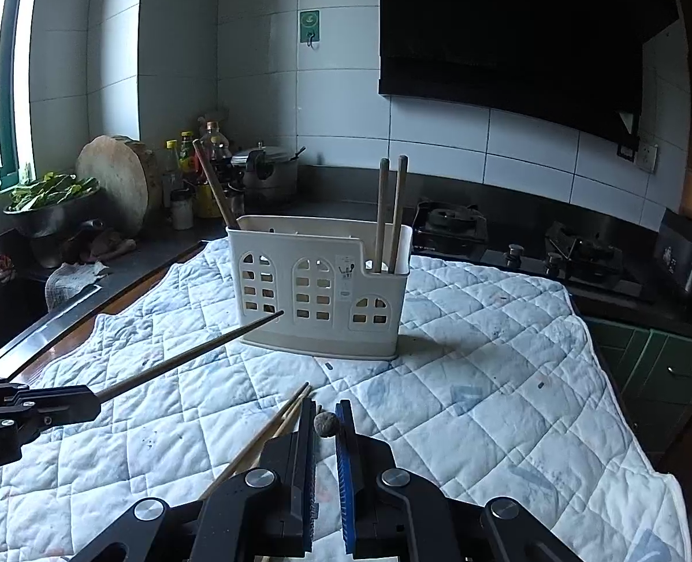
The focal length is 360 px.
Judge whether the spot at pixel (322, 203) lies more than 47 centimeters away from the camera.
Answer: yes
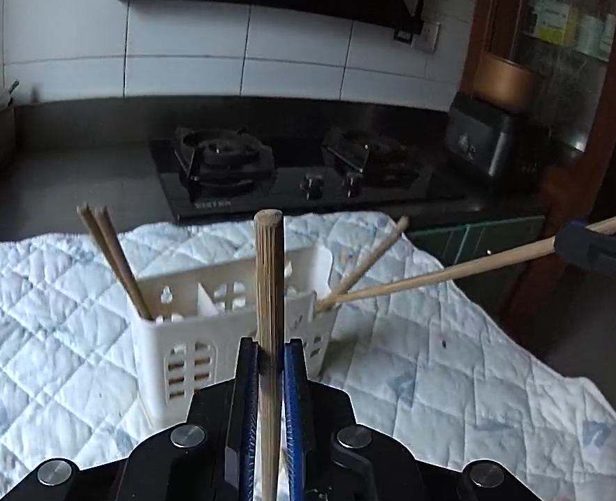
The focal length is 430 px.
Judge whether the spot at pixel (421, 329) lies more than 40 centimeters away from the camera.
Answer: yes
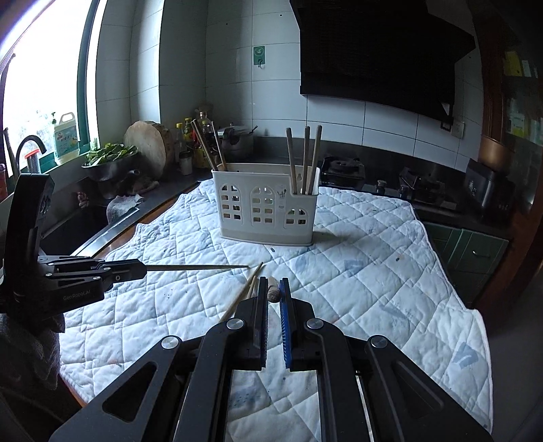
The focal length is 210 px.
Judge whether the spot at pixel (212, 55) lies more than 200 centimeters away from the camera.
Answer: no
